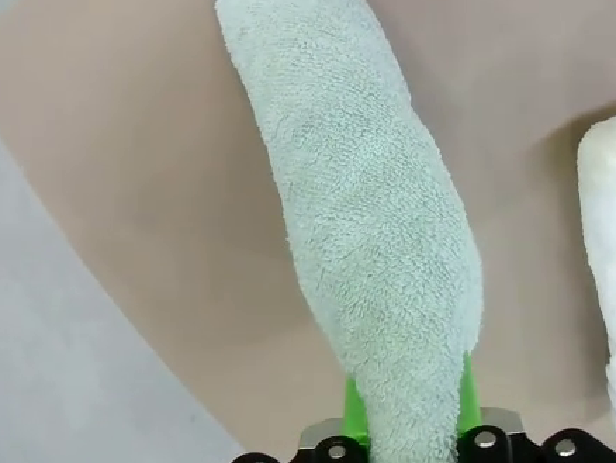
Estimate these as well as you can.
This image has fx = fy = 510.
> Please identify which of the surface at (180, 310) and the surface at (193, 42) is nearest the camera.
surface at (193, 42)
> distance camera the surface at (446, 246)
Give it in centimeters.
13.3
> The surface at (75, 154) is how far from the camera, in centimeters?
27.6
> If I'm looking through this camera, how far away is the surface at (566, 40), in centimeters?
24.2
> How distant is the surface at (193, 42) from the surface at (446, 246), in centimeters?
18.7
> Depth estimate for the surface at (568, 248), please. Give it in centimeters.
28.1
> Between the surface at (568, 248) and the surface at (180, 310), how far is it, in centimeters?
24.0
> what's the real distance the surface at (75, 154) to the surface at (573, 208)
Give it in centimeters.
29.4
